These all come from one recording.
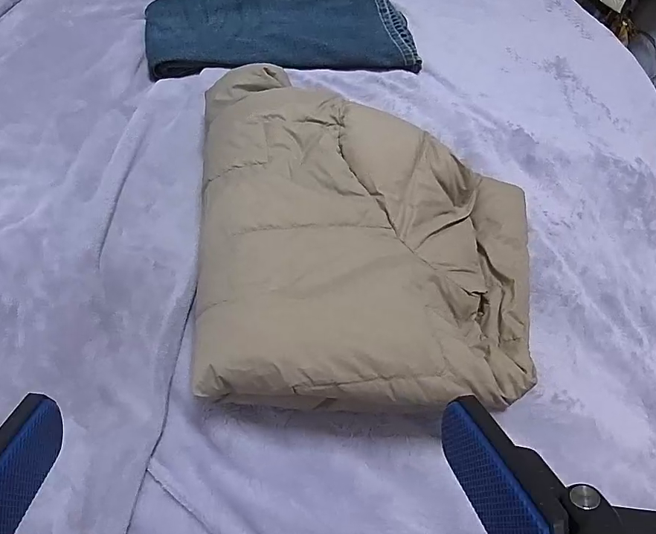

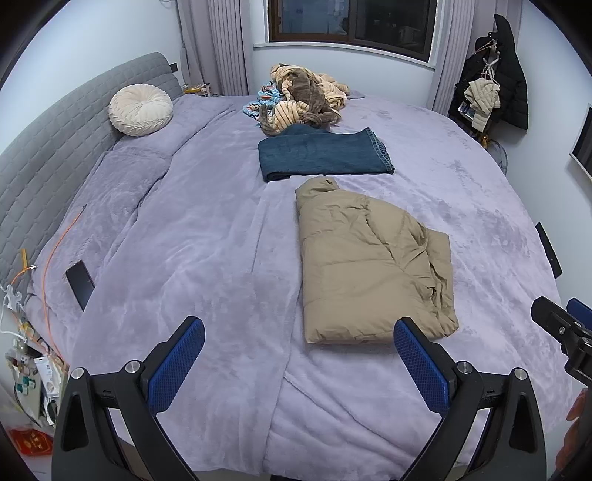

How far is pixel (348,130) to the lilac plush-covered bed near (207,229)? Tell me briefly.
About 28.9 in.
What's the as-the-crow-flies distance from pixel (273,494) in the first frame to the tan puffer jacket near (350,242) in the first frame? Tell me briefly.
About 8.2 in.
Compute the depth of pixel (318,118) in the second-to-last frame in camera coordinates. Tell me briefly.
Roughly 16.7 in.
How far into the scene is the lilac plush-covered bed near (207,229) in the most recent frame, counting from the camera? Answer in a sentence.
Its depth is about 21.0 in.
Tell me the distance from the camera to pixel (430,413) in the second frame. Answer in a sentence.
I'd estimate 11.3 in.
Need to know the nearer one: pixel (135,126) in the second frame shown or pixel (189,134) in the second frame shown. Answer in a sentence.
It's pixel (135,126) in the second frame shown.
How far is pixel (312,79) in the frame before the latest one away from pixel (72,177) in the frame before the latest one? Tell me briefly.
Somewhere around 14.6 in.
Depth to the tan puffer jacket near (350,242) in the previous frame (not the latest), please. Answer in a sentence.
The tan puffer jacket near (350,242) in the previous frame (not the latest) sits about 14.0 in away.
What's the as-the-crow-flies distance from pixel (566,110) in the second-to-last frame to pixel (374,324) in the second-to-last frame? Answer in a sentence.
The distance is about 26.6 in.
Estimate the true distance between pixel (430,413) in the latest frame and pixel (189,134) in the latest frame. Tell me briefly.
approx 52.6 in
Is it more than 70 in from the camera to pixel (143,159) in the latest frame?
nope
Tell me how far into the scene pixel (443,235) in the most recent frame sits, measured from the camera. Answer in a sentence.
It's 17.0 in away.
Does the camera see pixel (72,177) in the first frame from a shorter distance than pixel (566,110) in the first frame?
yep
